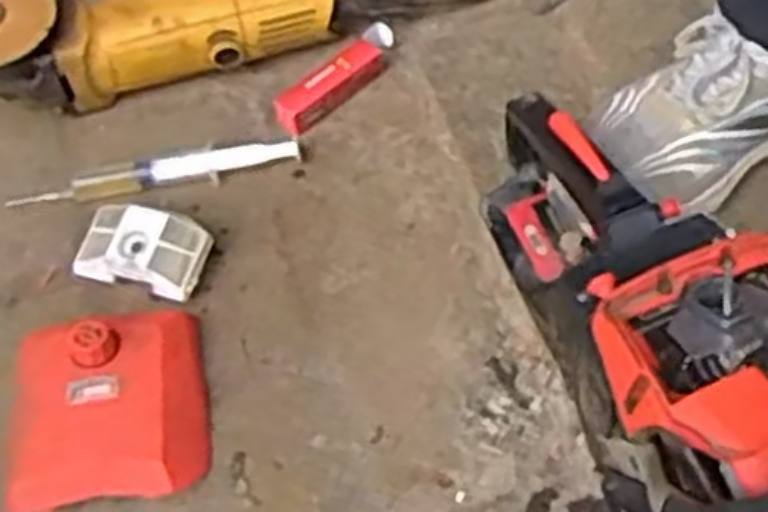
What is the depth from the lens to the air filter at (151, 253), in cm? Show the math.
Edges: (85, 233), (206, 265)
True size across the line of sight ≈ 8.1 cm
Size in pixels = √((206 - 85)² + (265 - 233)²) = 125 px
Focal length ≈ 1120 px
Distance = focal length × true size / size in pixels = 1120 × 8.1 / 125 = 72.6 cm
